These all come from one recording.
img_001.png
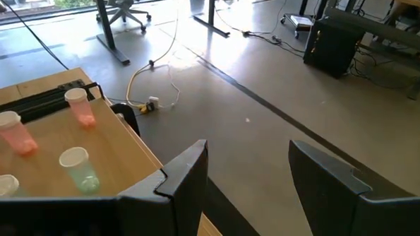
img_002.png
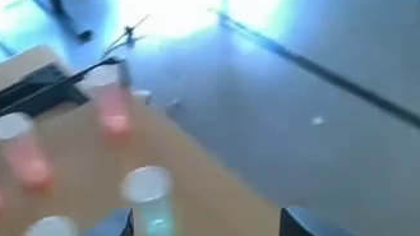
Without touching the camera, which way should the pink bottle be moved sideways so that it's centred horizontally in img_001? right
